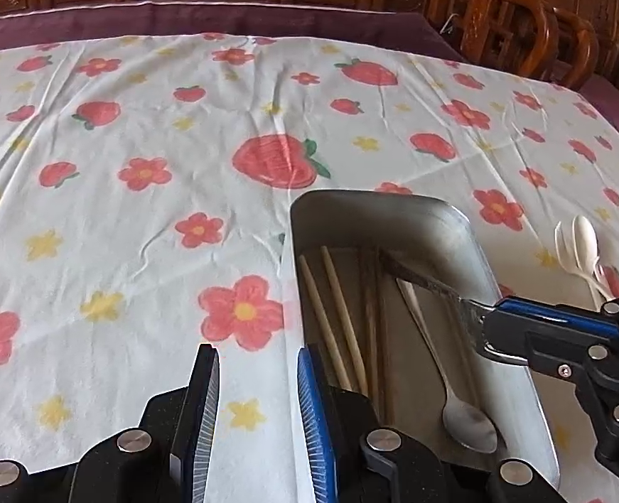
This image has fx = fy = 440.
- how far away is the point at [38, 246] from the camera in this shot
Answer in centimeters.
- 26.9 cm
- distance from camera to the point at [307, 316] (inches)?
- 10.6 in
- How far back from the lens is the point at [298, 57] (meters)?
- 0.537 m
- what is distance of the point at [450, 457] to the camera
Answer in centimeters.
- 22.2 cm
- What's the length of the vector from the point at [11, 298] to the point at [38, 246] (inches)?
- 1.8 in
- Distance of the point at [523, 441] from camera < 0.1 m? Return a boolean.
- False
